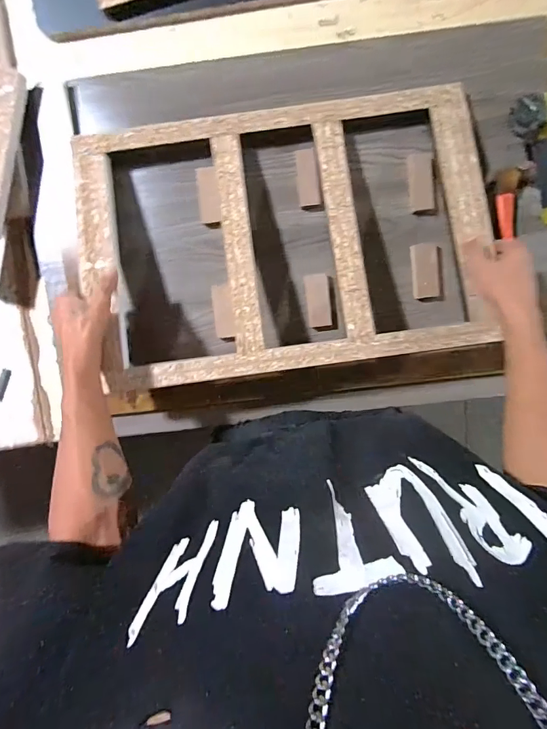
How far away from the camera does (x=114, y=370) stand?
0.545 metres

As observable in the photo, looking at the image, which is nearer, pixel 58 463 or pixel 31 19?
pixel 58 463

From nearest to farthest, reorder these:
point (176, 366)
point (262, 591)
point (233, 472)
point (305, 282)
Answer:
point (262, 591)
point (233, 472)
point (176, 366)
point (305, 282)

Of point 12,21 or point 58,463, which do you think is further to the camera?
point 12,21

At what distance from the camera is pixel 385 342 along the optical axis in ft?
1.787

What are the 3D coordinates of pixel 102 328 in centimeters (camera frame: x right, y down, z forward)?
(-21.1, -4.4, 50.8)

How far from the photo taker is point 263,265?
640 mm

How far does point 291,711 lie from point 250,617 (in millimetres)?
48

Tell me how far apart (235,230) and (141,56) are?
318 mm

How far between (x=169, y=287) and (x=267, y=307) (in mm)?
157

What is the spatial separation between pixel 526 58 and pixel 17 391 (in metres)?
0.916

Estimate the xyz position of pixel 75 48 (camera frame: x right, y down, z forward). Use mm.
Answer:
(-291, -464, 603)

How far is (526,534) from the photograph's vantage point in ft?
0.916

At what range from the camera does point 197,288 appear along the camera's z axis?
65.1 centimetres

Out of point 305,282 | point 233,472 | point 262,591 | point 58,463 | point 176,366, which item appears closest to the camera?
point 262,591

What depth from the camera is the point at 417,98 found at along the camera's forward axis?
1.889 feet

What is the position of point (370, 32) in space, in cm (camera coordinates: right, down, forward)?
(14.1, -48.3, 59.7)

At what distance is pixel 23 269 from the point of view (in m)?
0.647

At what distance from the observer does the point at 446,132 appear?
57.5 cm

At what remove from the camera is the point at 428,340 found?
55.1cm

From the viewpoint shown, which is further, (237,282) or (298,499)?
(237,282)

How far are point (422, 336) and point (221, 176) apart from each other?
1.171ft

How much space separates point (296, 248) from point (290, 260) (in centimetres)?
1.9
